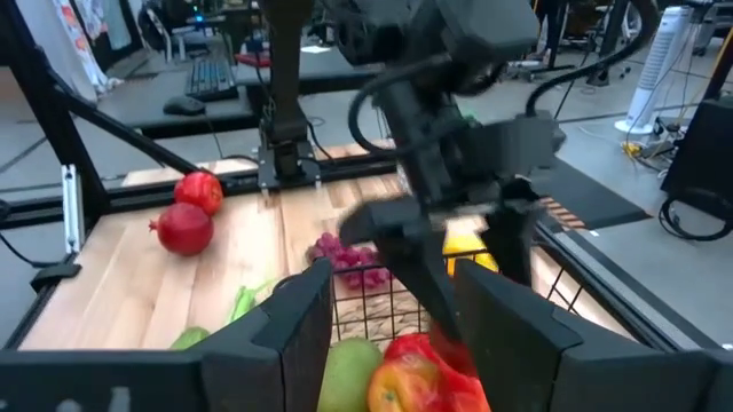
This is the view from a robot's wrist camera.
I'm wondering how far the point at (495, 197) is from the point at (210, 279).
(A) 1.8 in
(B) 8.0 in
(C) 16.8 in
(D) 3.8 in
C
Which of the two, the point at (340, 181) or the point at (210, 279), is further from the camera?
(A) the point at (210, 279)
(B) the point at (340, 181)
B
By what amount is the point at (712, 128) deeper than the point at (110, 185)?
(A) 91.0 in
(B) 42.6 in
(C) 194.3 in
B
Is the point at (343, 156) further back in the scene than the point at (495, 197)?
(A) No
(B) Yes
B
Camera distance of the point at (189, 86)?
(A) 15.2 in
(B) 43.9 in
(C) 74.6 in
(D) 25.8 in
B
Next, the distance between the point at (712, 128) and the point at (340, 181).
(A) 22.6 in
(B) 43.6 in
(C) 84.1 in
C
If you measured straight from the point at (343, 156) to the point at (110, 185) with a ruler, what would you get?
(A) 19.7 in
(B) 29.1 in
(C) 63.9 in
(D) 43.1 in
A
